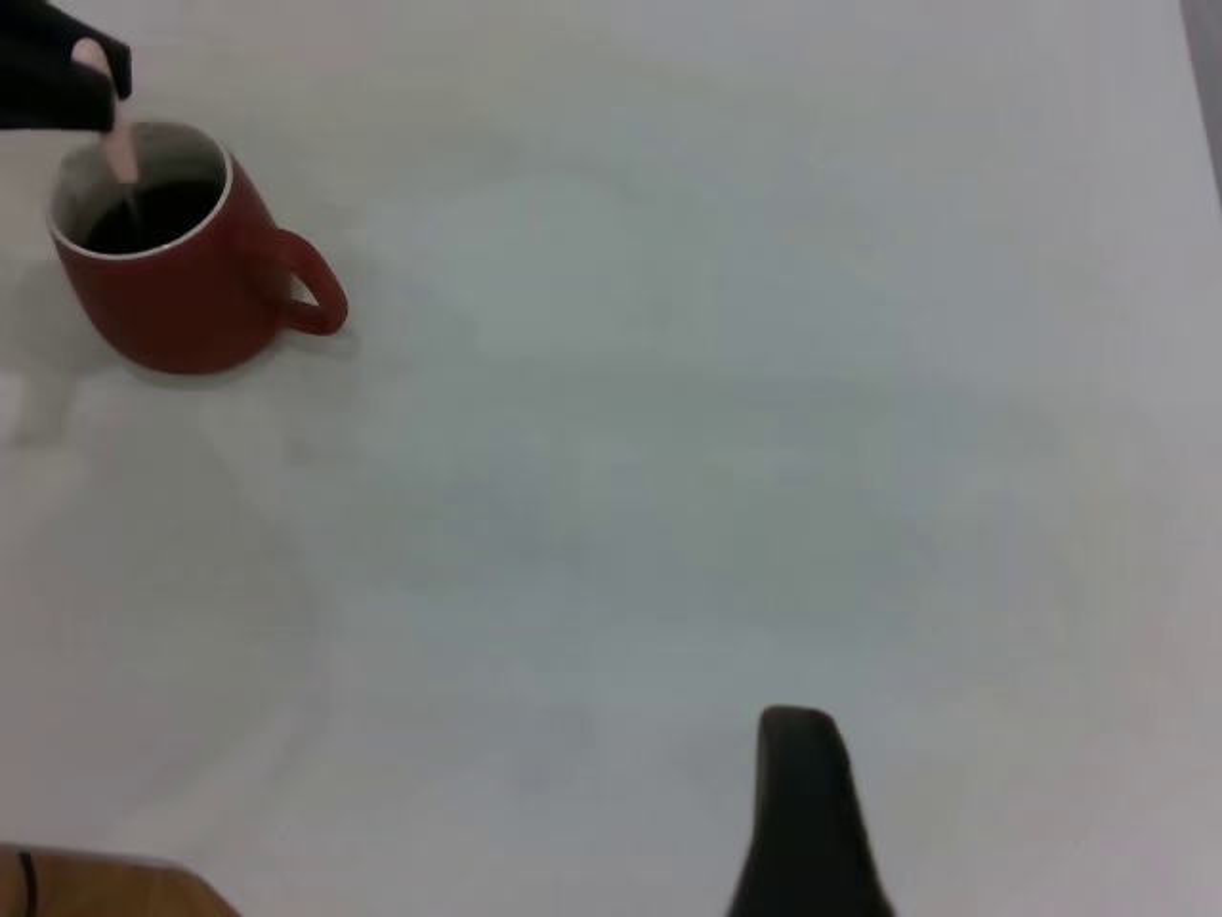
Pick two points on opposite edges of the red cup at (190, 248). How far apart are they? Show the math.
Physical size ~ 9.4 cm
Edge pixels: (83, 303), (267, 210)
Size in the image = sqrt((267 - 83)**2 + (303 - 210)**2) = 206 px
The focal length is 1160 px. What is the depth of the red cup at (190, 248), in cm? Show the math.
Distance = focal length * physical size / size in the image = 1160 * 9.4 / 206 = 52.9 cm
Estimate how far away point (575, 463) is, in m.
0.548
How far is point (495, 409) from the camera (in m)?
0.562
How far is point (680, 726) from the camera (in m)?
0.488
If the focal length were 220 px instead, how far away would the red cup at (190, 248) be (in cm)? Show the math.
Distance = focal length * physical size / size in the image = 220 * 9.4 / 206 = 10.0 cm
